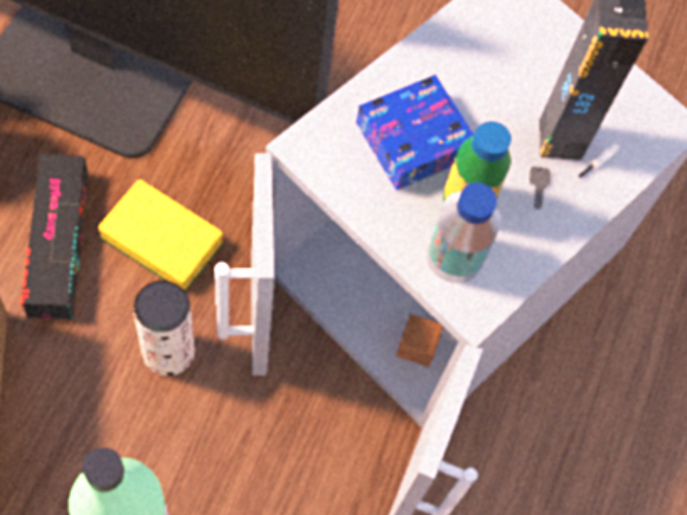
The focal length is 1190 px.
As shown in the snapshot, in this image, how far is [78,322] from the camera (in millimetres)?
1243

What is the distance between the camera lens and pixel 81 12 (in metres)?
1.261

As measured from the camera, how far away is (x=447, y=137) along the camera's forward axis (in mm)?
1034

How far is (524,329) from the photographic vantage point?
118.0cm

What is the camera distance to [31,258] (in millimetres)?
1224

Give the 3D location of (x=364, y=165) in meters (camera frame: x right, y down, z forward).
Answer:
(0.019, -0.081, 1.052)

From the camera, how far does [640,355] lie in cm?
128.1

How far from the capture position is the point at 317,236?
50.83 inches

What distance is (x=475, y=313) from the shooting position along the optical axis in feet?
3.287

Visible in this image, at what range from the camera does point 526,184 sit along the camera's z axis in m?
1.058
